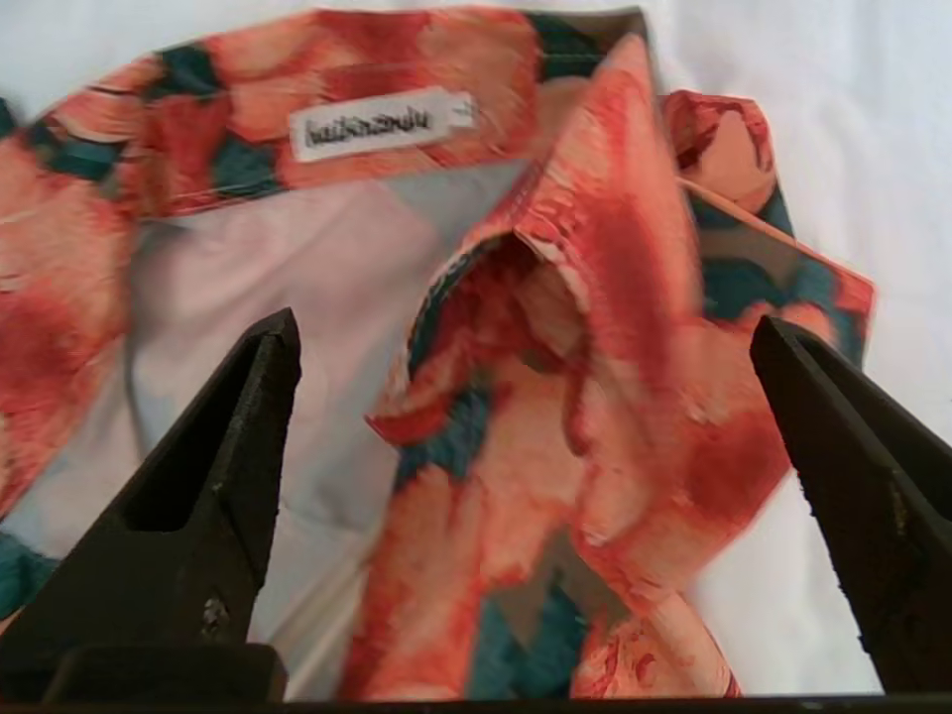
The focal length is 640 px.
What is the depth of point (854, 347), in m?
0.201
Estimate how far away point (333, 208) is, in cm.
21.2
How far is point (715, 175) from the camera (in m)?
0.216
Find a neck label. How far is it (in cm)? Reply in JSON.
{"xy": [371, 123], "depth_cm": 20.5}
